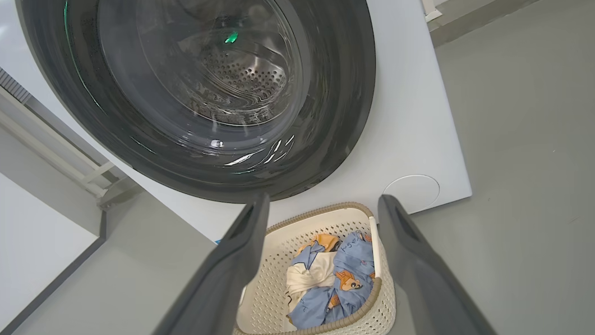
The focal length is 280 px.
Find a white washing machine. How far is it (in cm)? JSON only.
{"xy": [306, 40], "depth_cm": 34.7}
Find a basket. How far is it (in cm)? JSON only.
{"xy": [358, 326], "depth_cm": 38.9}
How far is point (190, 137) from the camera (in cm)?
44.1
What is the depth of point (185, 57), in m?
0.405
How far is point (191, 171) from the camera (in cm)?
43.0
